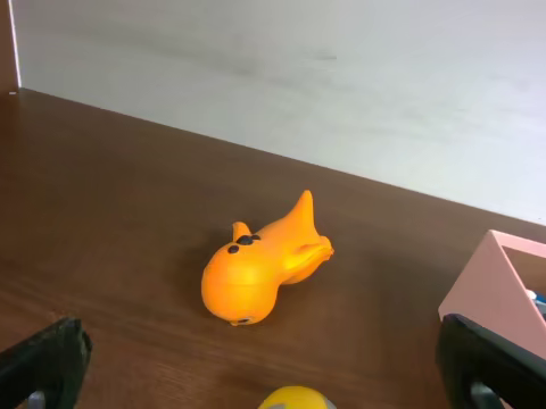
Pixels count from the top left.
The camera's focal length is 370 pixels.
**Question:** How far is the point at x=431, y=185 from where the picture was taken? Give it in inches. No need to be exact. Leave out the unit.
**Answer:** 24

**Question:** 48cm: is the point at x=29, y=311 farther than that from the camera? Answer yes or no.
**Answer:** No.

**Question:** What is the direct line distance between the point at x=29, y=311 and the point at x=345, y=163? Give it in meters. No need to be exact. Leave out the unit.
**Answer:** 0.49

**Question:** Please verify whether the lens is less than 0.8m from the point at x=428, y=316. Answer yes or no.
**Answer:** Yes.

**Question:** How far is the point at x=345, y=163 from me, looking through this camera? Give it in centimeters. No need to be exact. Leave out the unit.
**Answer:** 62

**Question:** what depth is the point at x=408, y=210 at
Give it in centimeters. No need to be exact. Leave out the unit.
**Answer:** 56

